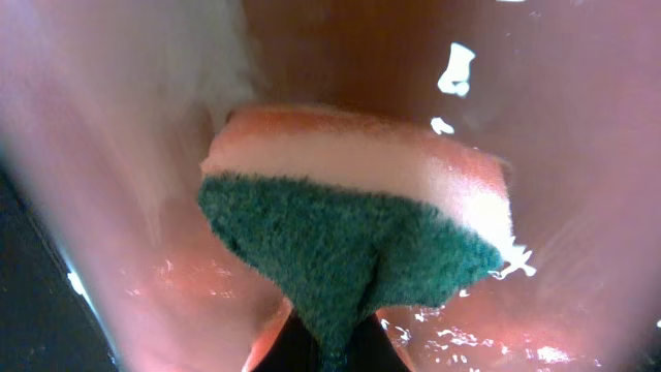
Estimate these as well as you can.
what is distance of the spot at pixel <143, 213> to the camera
0.103 m

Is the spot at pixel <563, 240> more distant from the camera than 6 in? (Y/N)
N

